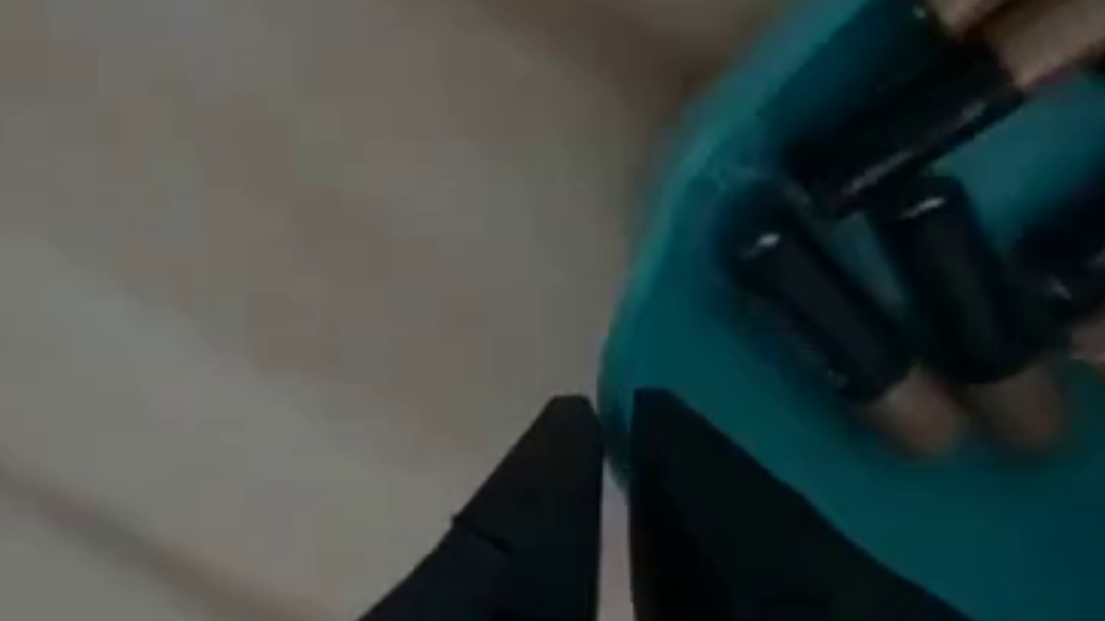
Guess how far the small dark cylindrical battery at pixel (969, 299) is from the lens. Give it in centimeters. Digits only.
15.6
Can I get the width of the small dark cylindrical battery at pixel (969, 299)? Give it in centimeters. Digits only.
1.6
